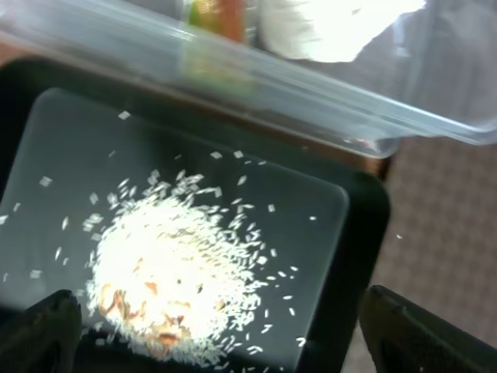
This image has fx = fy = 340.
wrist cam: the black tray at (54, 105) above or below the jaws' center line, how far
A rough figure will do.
up: 0.02 m
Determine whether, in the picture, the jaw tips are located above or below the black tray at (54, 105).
below
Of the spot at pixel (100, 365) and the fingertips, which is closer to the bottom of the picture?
the spot at pixel (100, 365)
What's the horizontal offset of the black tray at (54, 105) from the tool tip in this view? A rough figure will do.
left: 0.11 m
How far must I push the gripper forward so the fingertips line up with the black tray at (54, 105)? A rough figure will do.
about 0.16 m
